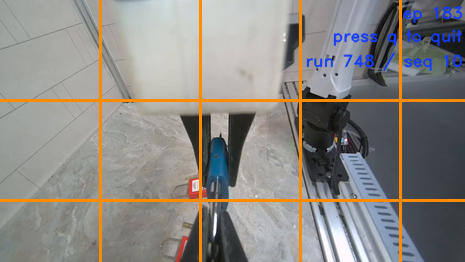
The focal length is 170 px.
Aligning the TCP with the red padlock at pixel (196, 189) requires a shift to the left.
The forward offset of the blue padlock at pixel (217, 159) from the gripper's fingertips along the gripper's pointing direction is 1.1 in.
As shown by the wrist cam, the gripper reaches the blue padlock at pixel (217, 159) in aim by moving up.
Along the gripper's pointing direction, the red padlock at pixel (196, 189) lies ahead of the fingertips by 8.7 in.
